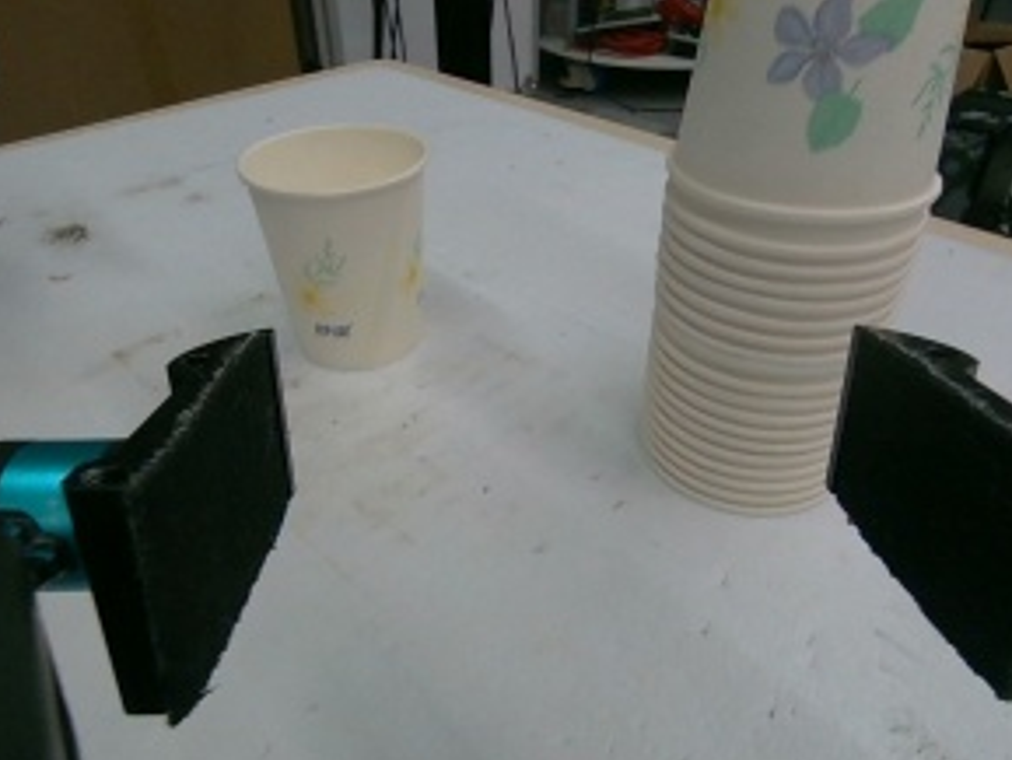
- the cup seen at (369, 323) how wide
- The breadth of the cup seen at (369, 323) is about 5.4 centimeters.
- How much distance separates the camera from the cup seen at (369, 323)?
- In this image, the depth of the cup seen at (369, 323) is roughly 29.9 centimeters.
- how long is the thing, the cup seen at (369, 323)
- The estimated length of the cup seen at (369, 323) is 9.8 centimeters.
